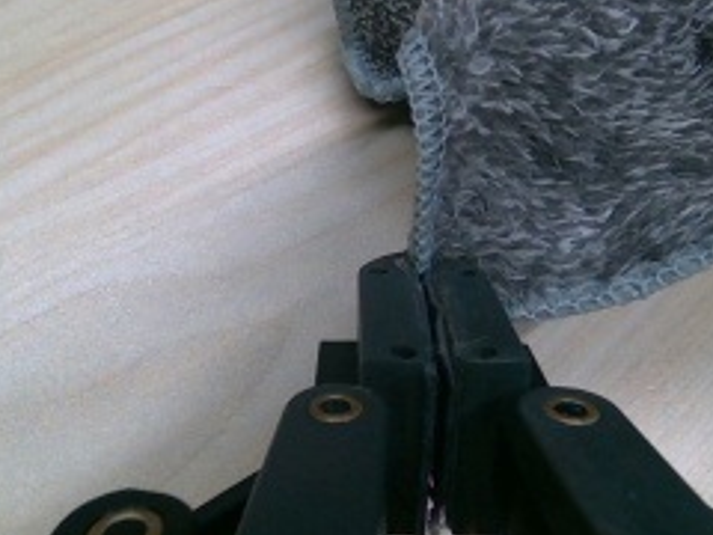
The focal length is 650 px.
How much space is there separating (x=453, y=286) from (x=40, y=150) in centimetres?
9.7

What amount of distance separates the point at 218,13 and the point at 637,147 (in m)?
0.11

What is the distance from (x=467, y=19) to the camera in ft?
0.38

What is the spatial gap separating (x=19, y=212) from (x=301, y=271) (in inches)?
2.31

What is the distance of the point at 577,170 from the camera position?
127 millimetres

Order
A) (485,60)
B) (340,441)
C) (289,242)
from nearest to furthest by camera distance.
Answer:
(340,441) < (485,60) < (289,242)

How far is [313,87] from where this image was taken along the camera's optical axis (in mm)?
162

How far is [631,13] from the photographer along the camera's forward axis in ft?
0.41

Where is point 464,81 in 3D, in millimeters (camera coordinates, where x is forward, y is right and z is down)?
(113, 19, -33)

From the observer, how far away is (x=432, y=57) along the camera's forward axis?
106 mm

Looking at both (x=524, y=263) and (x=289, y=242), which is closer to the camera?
(x=524, y=263)

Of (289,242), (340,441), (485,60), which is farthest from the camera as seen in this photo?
(289,242)

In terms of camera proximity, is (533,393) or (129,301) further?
(129,301)

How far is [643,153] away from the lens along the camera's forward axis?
13.5cm

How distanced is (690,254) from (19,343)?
0.12 metres

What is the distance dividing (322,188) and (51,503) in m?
0.08

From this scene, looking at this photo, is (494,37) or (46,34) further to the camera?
(46,34)

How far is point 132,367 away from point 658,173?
0.368ft

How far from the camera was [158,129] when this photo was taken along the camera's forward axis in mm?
148

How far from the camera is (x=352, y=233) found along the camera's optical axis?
14.6 centimetres

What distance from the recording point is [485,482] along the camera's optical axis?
7.9 cm

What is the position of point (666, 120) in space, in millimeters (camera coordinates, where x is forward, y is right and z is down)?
(139, 67, -32)

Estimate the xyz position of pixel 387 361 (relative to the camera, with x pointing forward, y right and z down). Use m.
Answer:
(0.079, 0.004, 0.012)
